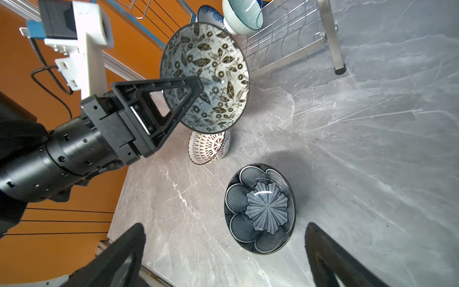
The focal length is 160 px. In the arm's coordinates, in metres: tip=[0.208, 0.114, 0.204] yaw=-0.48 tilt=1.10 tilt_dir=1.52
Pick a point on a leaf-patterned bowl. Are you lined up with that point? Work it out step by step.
Leaf-patterned bowl: pixel (203, 52)
Where the gripper would land if it went straight down: (311, 231)
Error right in the image ≈ -0.040 m
Error up in the image ≈ 0.189 m
Image right, in the arm's axes = (cos(yaw), sin(yaw)) = (cos(-0.48), sin(-0.48)) = (0.887, -0.462)
Image up, in the arm's axes = (-sin(yaw), cos(yaw)) = (0.462, 0.887)
Move = error right * image right + error up * image up = -0.040 * (0.887, -0.462) + 0.189 * (0.462, 0.887) = (0.052, 0.186) m
Target = tip + move = (0.208, 0.114) + (0.052, 0.186) = (0.260, 0.300) m
Length of the move = sqrt(0.052^2 + 0.186^2) = 0.193 m
Lined up (within 0.02 m)? 0.193 >= 0.02, so no
